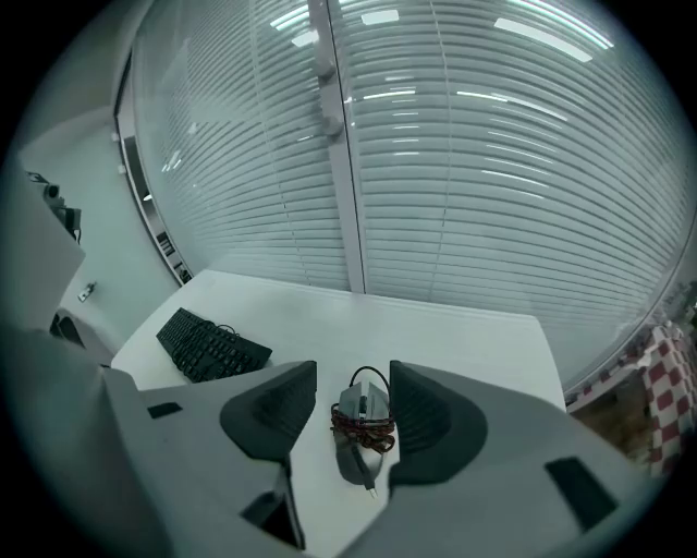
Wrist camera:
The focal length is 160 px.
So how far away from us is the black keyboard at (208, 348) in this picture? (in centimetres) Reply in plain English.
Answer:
27.2 centimetres from the camera.
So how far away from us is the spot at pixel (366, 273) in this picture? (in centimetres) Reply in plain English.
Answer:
42.2 centimetres from the camera.
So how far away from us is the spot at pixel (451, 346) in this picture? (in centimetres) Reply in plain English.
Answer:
25.5 centimetres from the camera.
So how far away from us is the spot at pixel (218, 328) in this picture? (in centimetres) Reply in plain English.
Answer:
31.3 centimetres from the camera.
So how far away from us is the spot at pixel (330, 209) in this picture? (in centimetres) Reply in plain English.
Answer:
35.5 centimetres from the camera.
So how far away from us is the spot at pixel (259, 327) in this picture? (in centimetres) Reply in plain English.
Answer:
34.3 centimetres from the camera.
